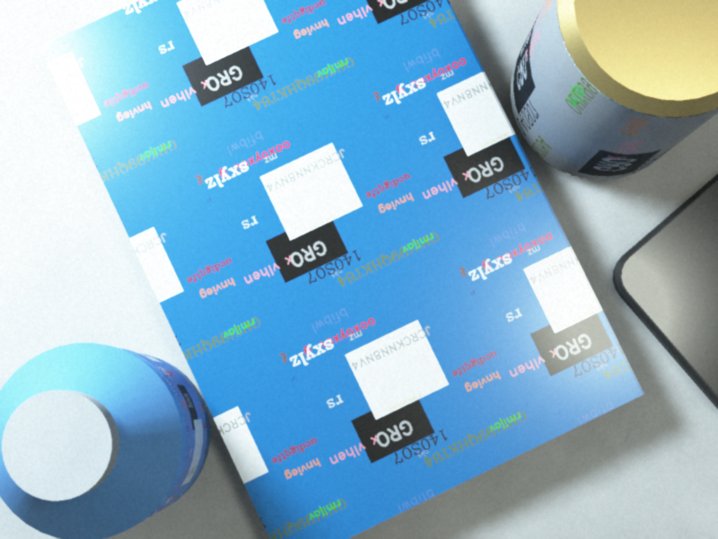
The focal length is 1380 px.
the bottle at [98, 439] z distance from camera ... 14.9 inches
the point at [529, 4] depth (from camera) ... 20.5 inches
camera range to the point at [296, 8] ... 19.7 inches
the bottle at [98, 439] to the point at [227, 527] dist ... 5.3 inches
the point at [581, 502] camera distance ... 19.9 inches
